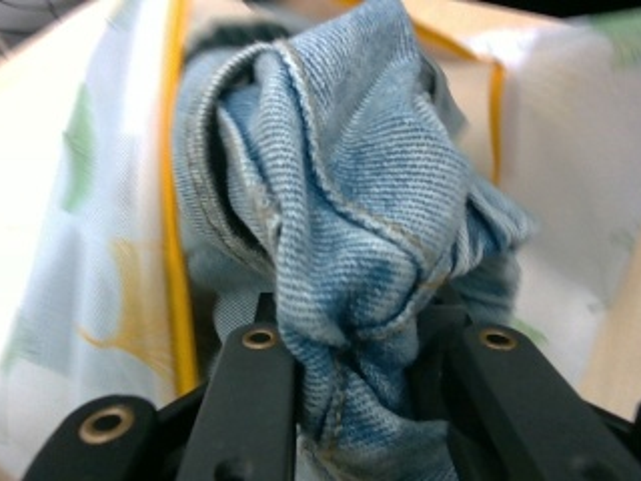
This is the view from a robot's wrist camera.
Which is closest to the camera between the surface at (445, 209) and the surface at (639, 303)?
surface at (445, 209)

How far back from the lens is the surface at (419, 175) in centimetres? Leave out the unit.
7.6

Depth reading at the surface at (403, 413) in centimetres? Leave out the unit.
7.9

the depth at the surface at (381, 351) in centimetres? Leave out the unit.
7.8

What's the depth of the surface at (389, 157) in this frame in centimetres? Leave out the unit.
7.9

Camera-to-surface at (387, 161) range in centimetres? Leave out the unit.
7.9

